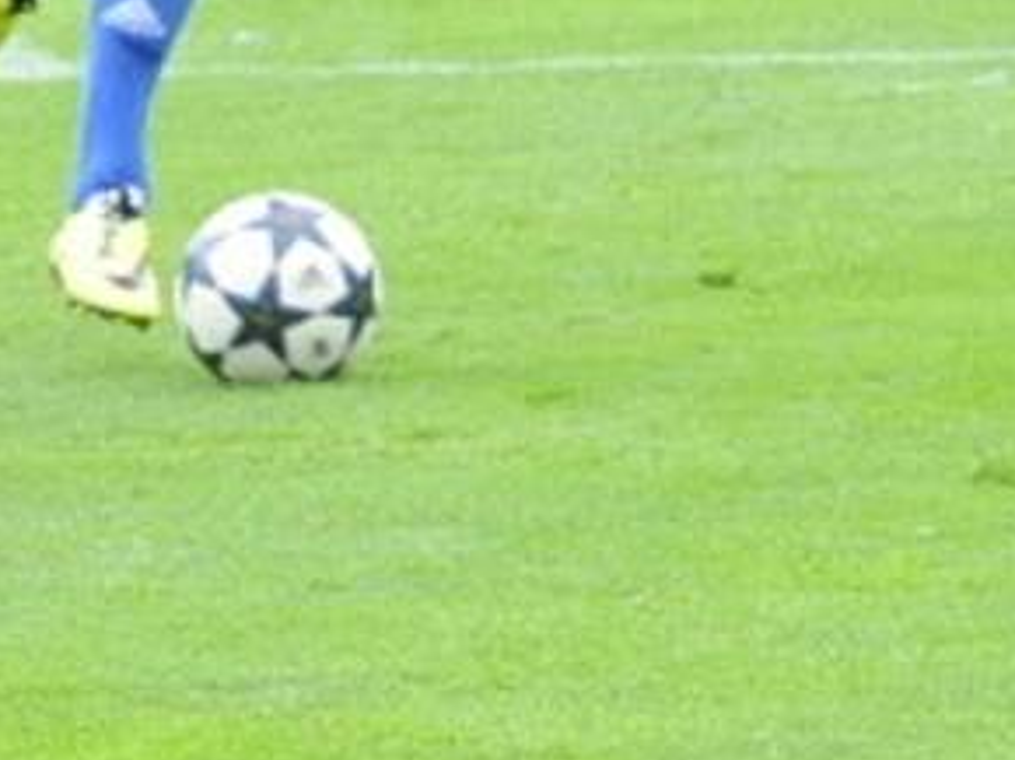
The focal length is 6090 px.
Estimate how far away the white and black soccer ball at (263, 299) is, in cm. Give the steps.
Opposite edges: (173, 286), (379, 286)
Actual size ≈ 27.8 cm
Size in the image = 379 - 173 = 206 px
Distance = focal length · actual size / size in the image = 6090 · 27.8 / 206 = 821.9 cm
